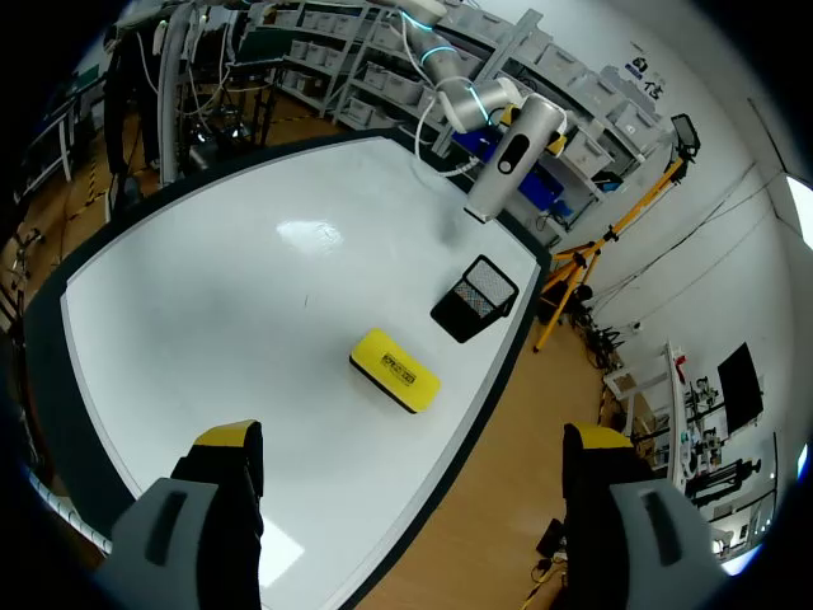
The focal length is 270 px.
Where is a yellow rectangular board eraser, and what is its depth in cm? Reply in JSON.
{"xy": [408, 381], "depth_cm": 30.5}
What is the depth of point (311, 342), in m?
0.305
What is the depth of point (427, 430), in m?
0.311
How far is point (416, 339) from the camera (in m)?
0.371
